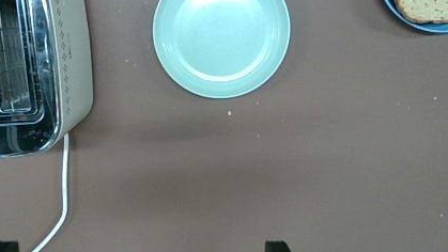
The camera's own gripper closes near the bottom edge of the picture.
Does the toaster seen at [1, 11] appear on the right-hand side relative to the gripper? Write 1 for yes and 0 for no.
0

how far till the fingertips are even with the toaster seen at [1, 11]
32.0 cm

